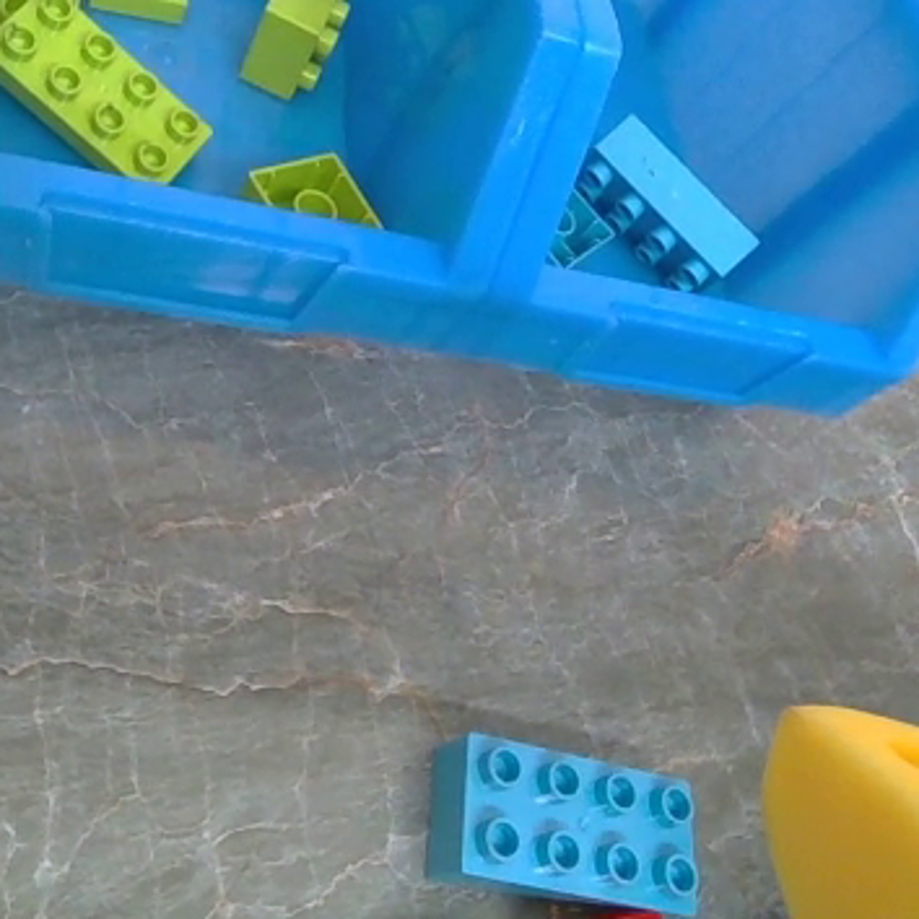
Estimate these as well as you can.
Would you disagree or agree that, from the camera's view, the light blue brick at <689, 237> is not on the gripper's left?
Agree.
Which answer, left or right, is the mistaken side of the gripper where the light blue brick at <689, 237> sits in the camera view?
Left.
